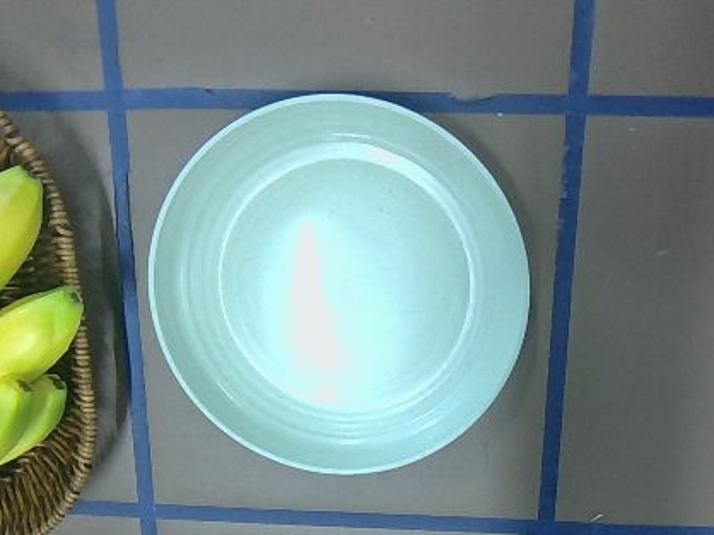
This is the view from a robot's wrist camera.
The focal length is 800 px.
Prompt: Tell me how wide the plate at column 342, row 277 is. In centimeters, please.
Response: About 19.7 centimeters.

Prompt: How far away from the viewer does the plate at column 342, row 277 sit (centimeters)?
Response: About 42.8 centimeters.

